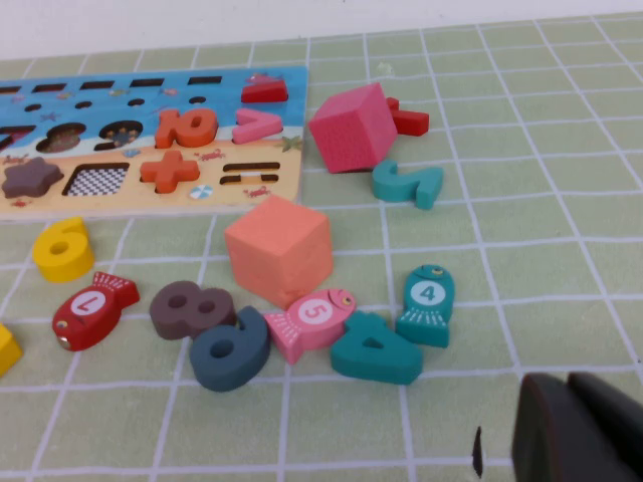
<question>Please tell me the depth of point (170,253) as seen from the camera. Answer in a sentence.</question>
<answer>Point (170,253) appears at a camera distance of 32.4 centimeters.</answer>
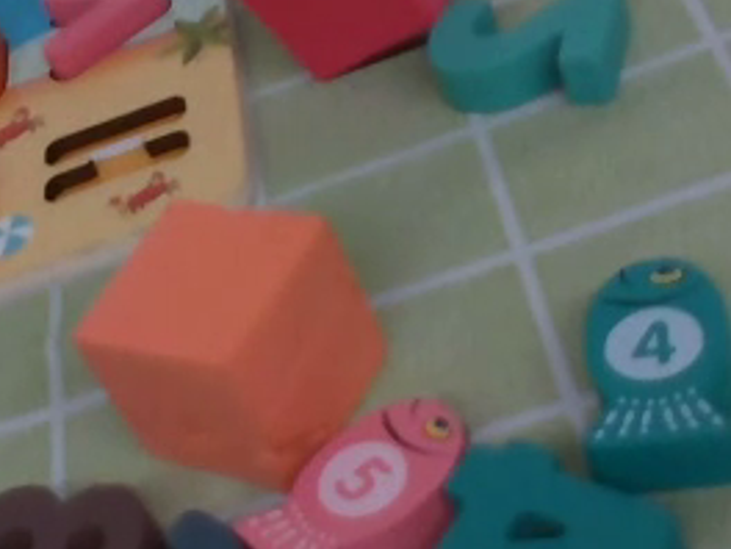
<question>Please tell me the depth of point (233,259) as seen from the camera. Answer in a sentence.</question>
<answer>Point (233,259) appears at a camera distance of 29.0 centimeters.</answer>
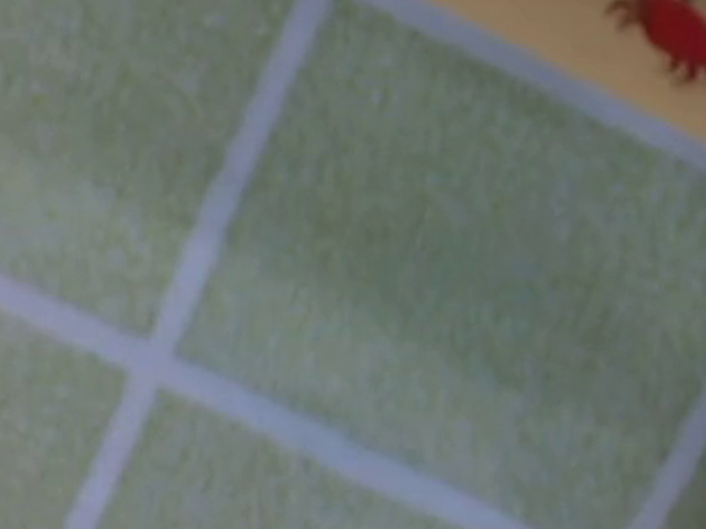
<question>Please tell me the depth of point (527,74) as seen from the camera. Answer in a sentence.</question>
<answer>Point (527,74) appears at a camera distance of 13.0 centimeters.</answer>
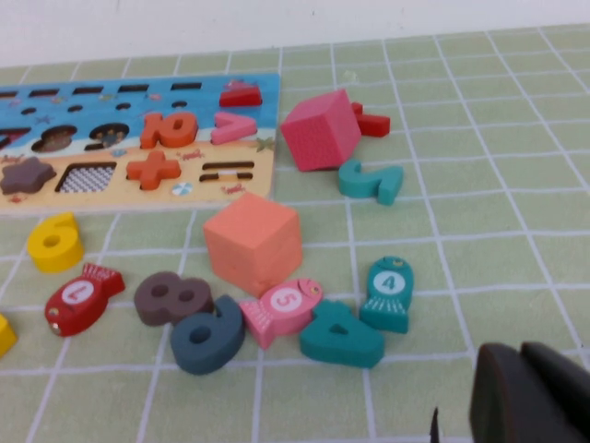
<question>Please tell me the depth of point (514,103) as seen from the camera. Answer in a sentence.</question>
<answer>Point (514,103) appears at a camera distance of 42.3 centimeters.</answer>
